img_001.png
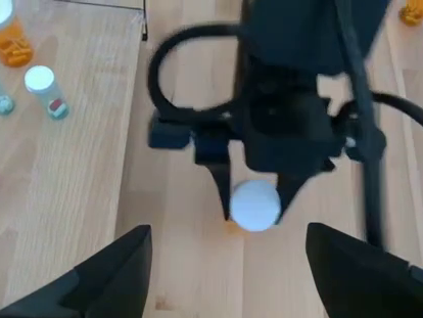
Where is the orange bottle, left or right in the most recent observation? Left.
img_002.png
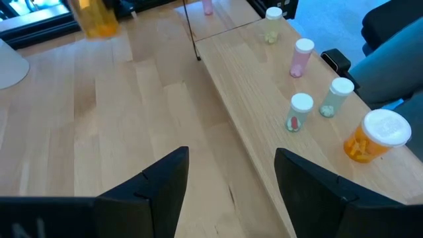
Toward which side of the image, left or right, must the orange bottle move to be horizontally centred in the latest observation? Left.
